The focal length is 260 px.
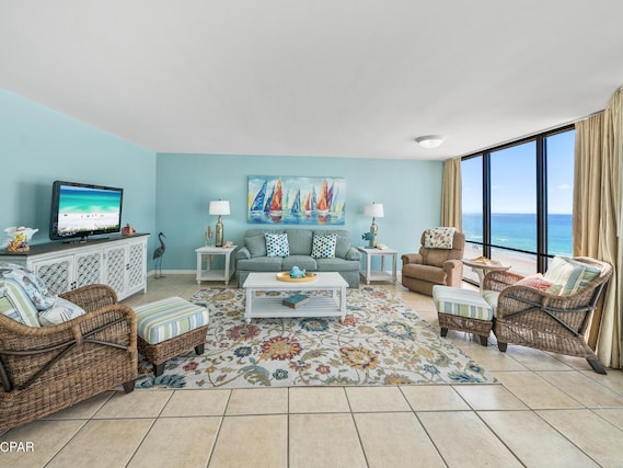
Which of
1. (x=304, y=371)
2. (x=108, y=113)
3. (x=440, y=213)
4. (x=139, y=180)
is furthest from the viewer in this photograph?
(x=440, y=213)

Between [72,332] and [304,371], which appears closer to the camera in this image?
[72,332]

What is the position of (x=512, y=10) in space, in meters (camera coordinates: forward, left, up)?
(1.49, -1.11, 1.24)

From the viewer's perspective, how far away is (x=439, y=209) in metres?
5.84

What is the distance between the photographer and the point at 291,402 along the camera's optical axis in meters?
1.79

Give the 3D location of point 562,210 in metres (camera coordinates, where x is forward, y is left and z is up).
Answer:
(4.16, -3.86, 0.35)

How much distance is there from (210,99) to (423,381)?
319cm

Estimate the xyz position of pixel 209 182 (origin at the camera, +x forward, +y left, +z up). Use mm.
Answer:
(5323, 2072, 1043)

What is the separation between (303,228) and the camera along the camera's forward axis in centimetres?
545

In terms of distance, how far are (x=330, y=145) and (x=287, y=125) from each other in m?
1.21

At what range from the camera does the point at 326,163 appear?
5.51 meters

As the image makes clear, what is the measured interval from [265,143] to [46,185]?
9.29 feet

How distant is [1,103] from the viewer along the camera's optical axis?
2.42 metres

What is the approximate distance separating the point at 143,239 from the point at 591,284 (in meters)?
5.28

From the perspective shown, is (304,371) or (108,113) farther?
(108,113)

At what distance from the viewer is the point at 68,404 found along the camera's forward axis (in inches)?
61.7

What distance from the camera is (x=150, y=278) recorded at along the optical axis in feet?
16.4

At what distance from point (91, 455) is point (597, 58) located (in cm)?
406

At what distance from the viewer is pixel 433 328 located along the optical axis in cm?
301

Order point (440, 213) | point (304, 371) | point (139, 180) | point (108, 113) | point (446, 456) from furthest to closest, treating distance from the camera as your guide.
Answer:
point (440, 213), point (139, 180), point (108, 113), point (304, 371), point (446, 456)

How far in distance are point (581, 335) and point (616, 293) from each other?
480 millimetres

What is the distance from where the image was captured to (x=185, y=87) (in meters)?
2.40

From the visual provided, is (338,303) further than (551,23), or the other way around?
(338,303)
